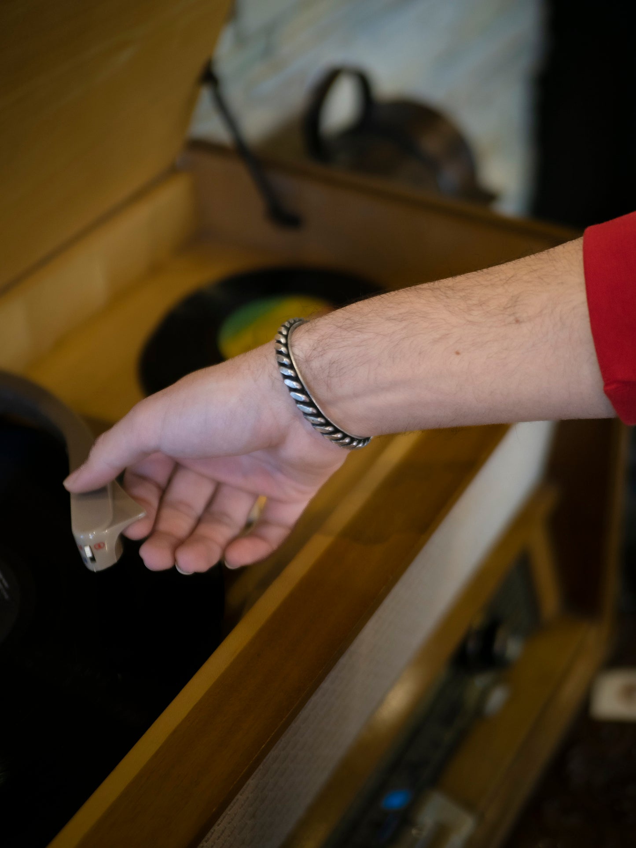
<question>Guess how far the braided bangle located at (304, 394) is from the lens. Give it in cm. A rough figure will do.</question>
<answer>It's roughly 59 cm from the lens.</answer>
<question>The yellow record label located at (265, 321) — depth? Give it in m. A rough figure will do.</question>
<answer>0.78 m.</answer>
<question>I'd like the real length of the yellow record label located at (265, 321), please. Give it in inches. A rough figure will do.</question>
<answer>3 in.</answer>
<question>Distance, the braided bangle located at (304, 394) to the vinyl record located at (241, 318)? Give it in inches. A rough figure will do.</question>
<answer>That's roughly 8 in.</answer>
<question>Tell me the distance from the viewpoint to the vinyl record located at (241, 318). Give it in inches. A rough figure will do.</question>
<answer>Close to 31 in.</answer>
